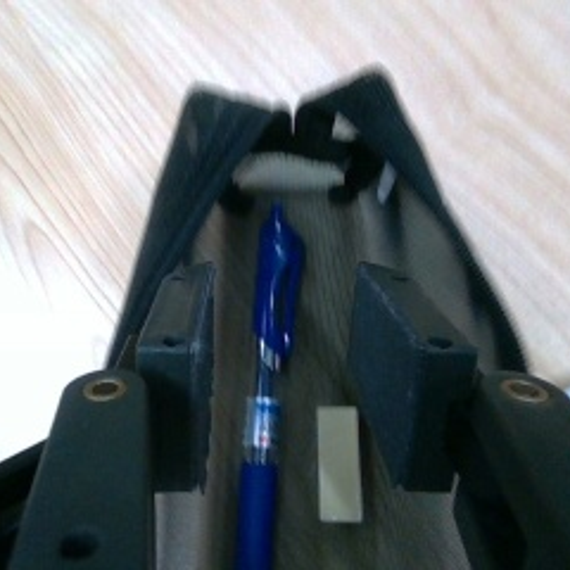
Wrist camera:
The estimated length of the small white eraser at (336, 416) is 4cm.
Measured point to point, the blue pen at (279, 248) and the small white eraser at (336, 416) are 6cm apart.
